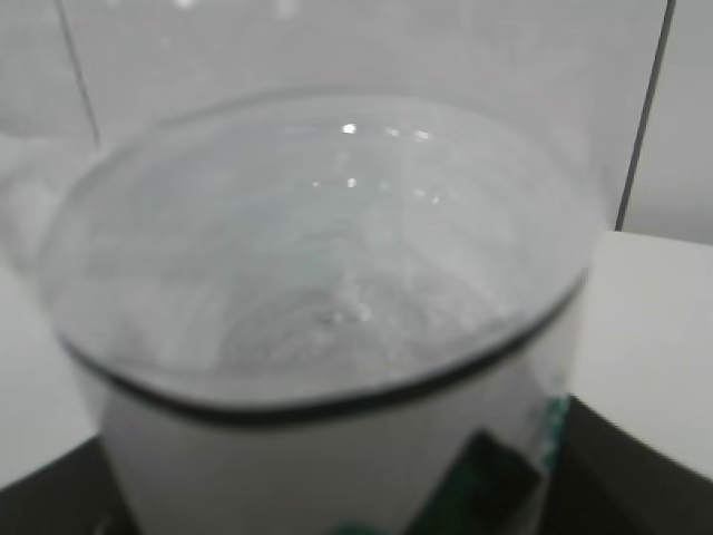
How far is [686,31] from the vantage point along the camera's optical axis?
0.28 metres

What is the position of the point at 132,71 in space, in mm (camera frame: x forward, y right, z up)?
(413, -170, 132)

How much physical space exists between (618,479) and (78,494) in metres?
0.07

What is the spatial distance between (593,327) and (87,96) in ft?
1.34

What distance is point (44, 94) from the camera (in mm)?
458

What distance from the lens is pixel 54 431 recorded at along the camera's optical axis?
21.4 cm

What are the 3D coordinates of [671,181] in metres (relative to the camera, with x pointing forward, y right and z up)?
(0.317, 0.179, 0.038)

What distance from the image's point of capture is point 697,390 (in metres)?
0.22

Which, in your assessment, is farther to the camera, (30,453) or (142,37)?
(142,37)

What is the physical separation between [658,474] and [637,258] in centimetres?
26.0

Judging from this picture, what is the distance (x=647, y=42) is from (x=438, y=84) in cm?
11.4

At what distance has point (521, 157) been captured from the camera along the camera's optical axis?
0.34 meters

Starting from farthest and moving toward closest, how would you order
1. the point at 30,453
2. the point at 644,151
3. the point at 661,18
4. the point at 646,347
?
the point at 644,151 → the point at 661,18 → the point at 646,347 → the point at 30,453

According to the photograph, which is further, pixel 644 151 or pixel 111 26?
pixel 111 26

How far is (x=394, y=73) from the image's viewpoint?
0.34 m

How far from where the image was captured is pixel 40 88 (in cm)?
45.6

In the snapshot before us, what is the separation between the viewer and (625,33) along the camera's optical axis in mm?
285

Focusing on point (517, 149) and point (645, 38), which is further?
point (517, 149)

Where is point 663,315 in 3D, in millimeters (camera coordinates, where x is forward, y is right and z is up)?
(258, 142, -32)

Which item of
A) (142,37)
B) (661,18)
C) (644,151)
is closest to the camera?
(661,18)

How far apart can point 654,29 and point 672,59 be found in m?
0.02

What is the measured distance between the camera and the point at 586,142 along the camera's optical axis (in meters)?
0.32

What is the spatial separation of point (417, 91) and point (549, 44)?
8.3 centimetres
